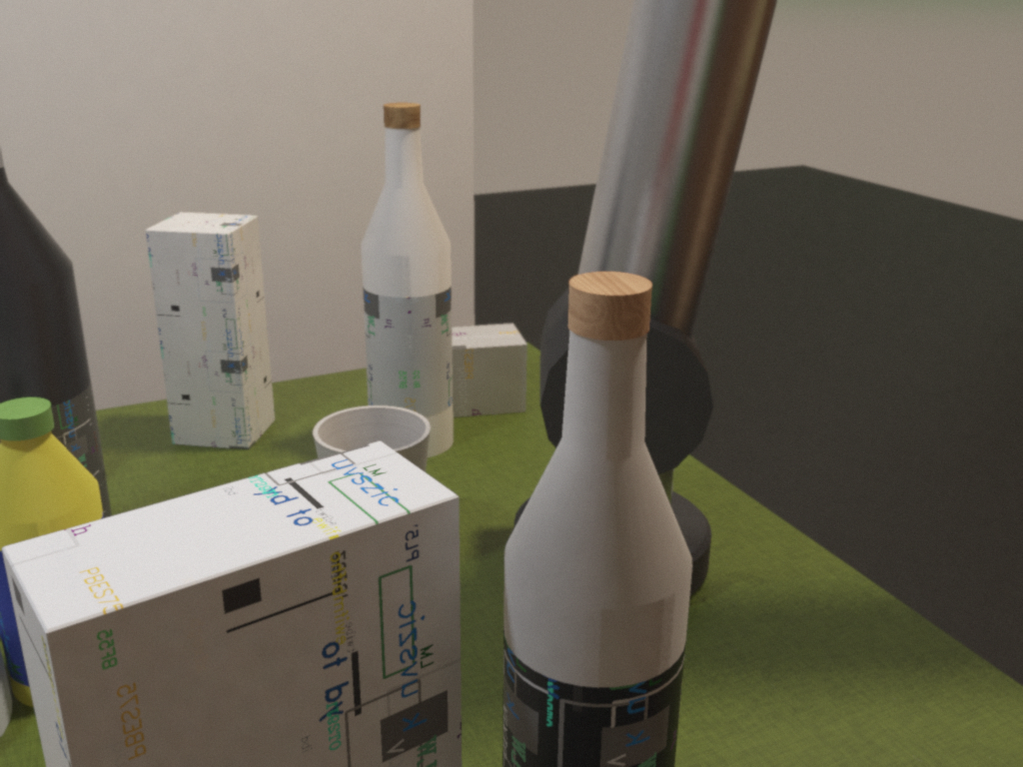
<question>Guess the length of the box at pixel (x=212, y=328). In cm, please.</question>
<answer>20.7</answer>
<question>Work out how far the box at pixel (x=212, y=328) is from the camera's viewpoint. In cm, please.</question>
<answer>89.0</answer>
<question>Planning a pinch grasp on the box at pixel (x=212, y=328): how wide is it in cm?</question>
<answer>9.3</answer>
